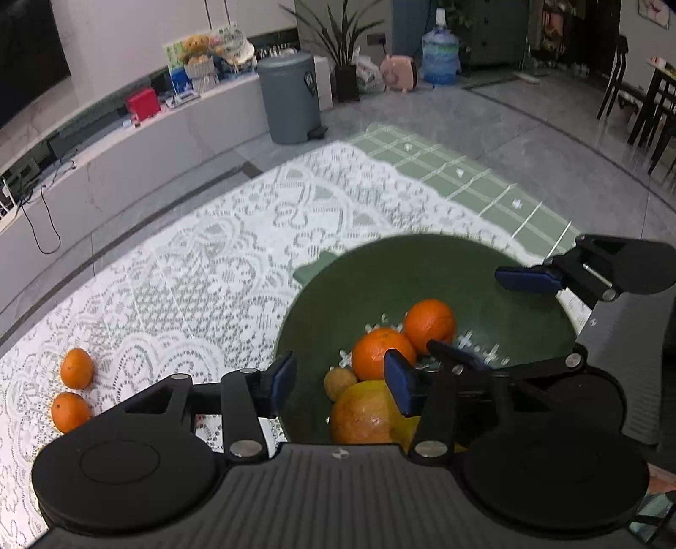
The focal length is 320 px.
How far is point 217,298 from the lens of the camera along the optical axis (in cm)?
31.1

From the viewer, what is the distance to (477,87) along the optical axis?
1.835m

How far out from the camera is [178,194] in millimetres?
1201

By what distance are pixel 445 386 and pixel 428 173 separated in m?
0.389

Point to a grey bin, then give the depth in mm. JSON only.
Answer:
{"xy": [291, 97], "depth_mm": 1172}

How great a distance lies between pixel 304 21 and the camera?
4.231ft

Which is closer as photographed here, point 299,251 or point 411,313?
point 411,313

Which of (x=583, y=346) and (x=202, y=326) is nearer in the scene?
(x=583, y=346)

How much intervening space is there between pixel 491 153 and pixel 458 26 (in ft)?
4.559

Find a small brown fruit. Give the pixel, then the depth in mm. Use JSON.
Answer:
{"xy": [340, 382], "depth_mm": 218}

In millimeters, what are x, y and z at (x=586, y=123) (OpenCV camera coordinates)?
(1822, -1159, 1553)

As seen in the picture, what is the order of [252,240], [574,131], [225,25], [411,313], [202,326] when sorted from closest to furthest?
[411,313]
[202,326]
[252,240]
[225,25]
[574,131]

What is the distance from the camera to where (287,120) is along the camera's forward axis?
4.149 feet

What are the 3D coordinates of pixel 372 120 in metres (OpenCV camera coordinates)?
(0.174, -0.816, 1.459)

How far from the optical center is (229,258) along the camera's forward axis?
1.134 feet

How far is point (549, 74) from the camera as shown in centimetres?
243.3

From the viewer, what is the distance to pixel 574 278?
0.442 feet

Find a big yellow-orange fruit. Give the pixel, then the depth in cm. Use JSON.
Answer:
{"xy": [367, 414], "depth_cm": 17.7}

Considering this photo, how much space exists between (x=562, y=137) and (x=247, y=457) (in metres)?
2.063

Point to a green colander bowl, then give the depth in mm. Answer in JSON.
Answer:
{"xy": [464, 295], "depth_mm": 250}

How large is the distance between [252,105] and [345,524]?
1.587 m
